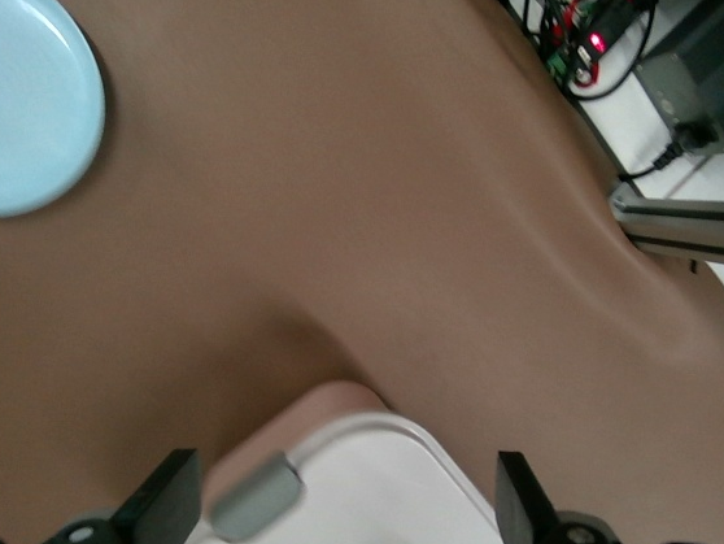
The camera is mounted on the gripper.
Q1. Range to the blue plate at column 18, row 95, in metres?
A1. 0.398 metres

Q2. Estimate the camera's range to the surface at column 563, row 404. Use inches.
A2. 21.5 inches

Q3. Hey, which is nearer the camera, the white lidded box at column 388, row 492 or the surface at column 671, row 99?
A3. The white lidded box at column 388, row 492

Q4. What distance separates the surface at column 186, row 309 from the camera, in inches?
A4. 17.9 inches

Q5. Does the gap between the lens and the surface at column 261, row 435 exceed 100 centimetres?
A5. No

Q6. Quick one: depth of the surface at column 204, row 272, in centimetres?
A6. 45.2 centimetres

